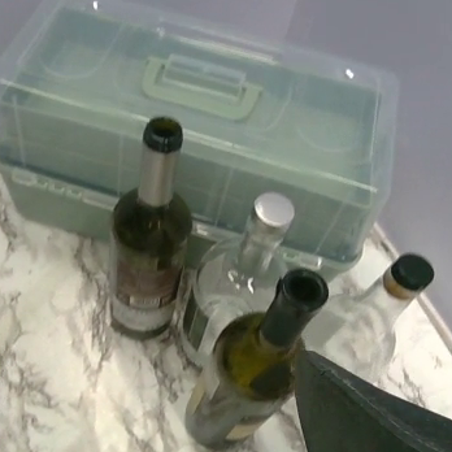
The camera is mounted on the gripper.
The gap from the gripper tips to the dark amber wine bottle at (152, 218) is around 11 in.
